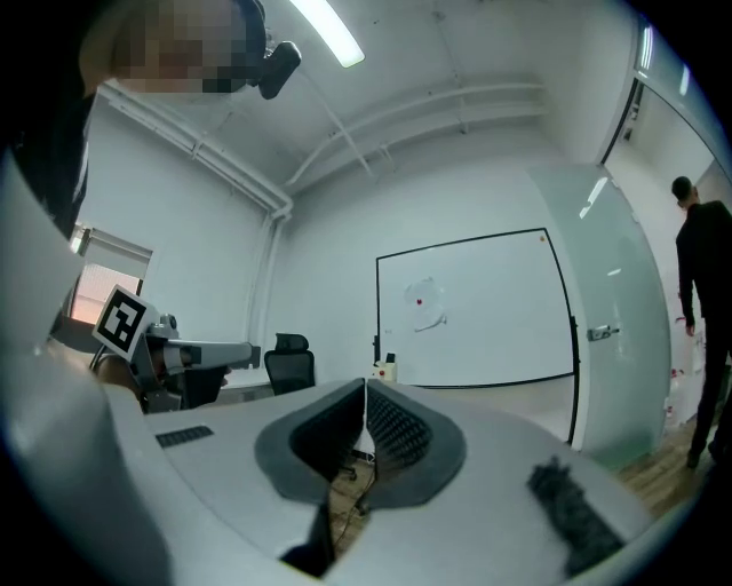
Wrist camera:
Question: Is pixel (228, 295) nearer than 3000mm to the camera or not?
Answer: Yes.

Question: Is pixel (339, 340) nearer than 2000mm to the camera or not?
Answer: Yes.

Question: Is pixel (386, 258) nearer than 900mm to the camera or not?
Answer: No.

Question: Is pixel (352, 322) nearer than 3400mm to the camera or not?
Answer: Yes.

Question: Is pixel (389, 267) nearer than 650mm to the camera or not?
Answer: No.

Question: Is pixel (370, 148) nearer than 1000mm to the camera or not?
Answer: No.

